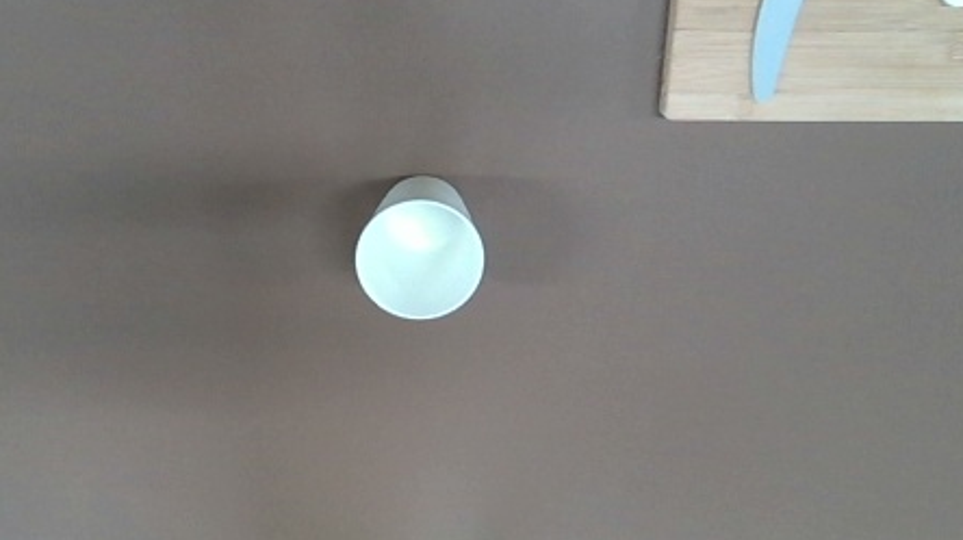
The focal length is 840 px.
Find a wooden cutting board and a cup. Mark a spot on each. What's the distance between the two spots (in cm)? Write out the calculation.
Wooden cutting board: at (881, 50), depth ≈ 50.1 cm
Cup: at (417, 256), depth ≈ 51.1 cm
Difference across the image ≈ 30.6 cm
Depth difference = 51.1 - 50.1 = 1.0 cm
Distance = √(difference across the image² + depth difference²) = √(30.6² + 1.0²) = 30.6 cm
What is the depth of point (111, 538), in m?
0.711
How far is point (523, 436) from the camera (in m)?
0.639
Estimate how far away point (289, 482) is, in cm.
67.3
